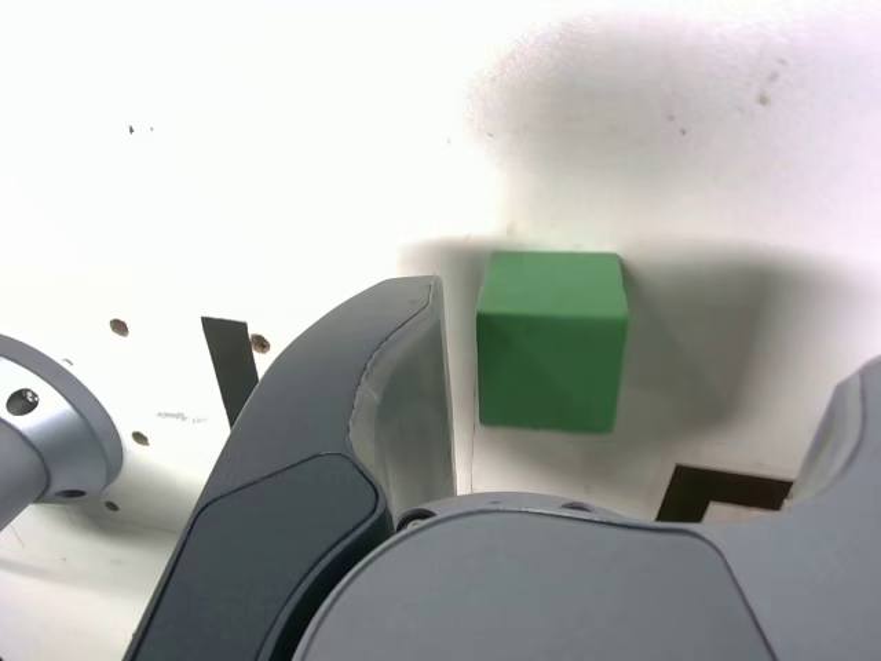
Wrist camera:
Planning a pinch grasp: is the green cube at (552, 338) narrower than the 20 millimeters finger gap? Nope.
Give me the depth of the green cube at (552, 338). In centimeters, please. 13.6 centimeters.
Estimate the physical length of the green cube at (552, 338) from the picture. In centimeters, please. 5.5 centimeters.
